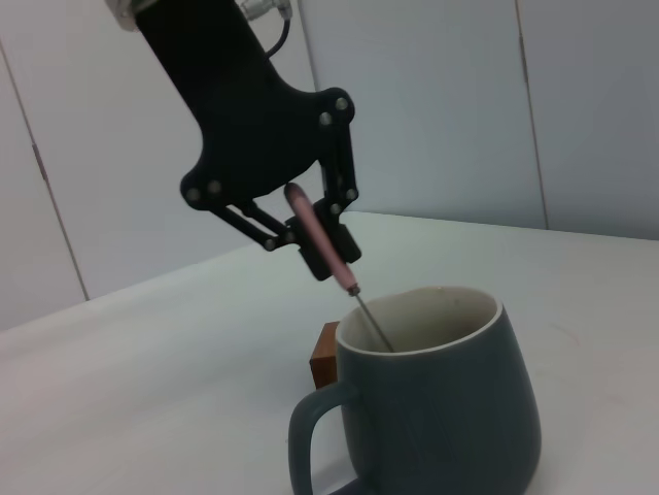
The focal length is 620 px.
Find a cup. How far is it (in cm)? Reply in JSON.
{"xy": [443, 422], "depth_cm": 25.8}
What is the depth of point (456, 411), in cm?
25.8
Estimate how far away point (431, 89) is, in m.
0.772
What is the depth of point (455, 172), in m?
0.786
